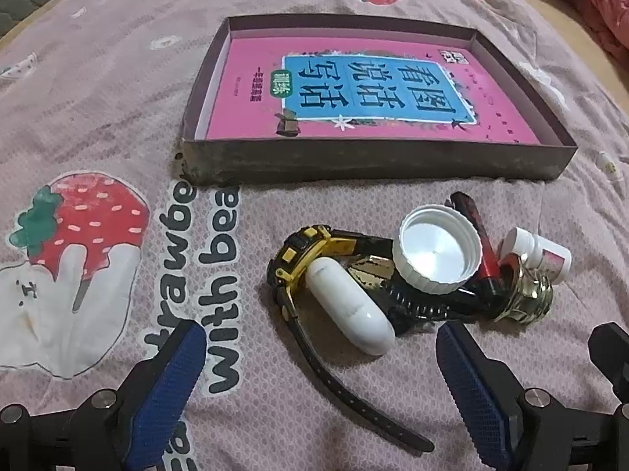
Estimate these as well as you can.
For my lab report, what is the width of the white lid?
[a] 5 centimeters
[b] 8 centimeters
a
Find the distance between the small white bottle and the camera.
[a] 10 centimeters
[b] 20 centimeters
b
Depth-wise, which is further back, the gold threaded cap or the pink strawberry-print quilt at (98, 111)?
[a] the pink strawberry-print quilt
[b] the gold threaded cap
a
The white capsule case — real length?
[a] 10 centimeters
[b] 15 centimeters
[c] 6 centimeters
c
Can you see whether the shallow cardboard box or the red-and-black lighter is farther from the camera?
[a] the shallow cardboard box
[b] the red-and-black lighter
a
